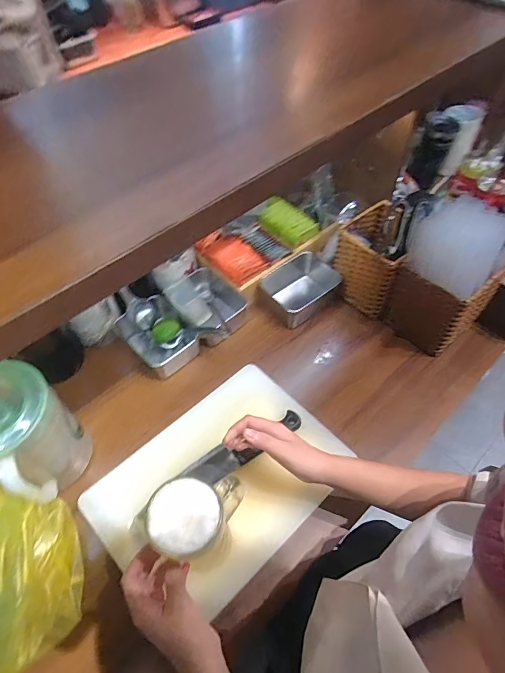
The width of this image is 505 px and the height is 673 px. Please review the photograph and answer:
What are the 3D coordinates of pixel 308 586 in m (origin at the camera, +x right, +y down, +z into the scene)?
(0.075, 0.335, 0.483)

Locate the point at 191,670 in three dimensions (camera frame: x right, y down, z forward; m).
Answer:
(-0.057, 0.313, 0.333)

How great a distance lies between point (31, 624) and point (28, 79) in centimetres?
84.4

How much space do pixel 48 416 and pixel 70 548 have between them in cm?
18.2

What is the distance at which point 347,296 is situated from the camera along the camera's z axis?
0.744 metres

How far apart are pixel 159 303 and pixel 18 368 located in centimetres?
28.0

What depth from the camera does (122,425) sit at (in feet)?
2.139

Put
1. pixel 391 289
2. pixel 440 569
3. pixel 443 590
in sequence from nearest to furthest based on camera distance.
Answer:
1. pixel 443 590
2. pixel 440 569
3. pixel 391 289

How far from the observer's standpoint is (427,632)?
0.216 meters

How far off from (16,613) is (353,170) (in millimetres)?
1008

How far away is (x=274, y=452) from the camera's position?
438 millimetres

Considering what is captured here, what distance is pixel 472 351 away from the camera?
2.243ft

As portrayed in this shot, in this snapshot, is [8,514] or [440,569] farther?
[8,514]

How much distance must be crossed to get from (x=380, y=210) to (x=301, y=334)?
0.251 metres

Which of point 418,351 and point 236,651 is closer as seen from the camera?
point 236,651

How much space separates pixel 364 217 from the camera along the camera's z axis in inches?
27.03

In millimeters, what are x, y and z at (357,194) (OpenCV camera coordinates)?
(269, -359, 1022)

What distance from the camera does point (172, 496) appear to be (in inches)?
14.71

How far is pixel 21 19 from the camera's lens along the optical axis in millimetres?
722

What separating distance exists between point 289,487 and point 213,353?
0.897 feet

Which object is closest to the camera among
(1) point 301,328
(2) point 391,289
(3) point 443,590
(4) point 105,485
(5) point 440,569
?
(3) point 443,590

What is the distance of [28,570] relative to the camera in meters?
0.432
